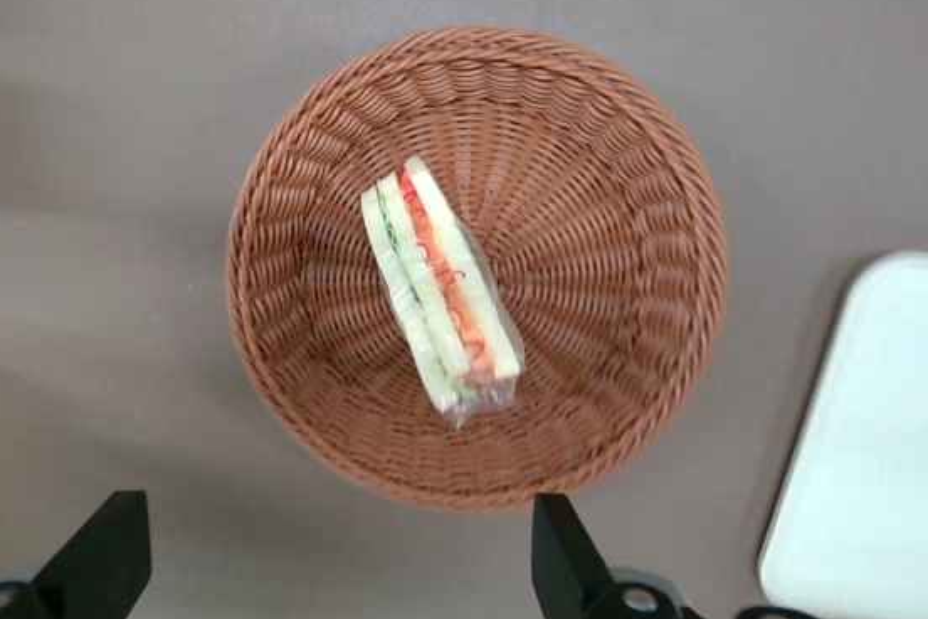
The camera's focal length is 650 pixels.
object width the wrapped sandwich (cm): 5.4
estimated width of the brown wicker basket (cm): 28.8
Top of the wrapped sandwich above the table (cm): 13.1
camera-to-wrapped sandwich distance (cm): 32.7
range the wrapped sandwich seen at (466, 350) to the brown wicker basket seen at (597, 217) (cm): 14.3
